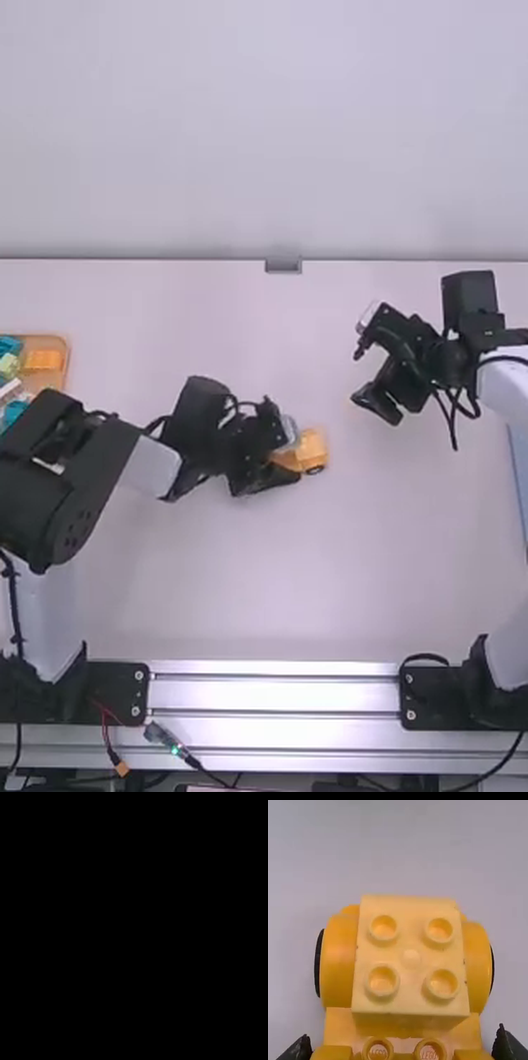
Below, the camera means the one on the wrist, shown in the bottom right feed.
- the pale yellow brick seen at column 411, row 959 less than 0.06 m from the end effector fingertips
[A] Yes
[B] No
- [A] Yes
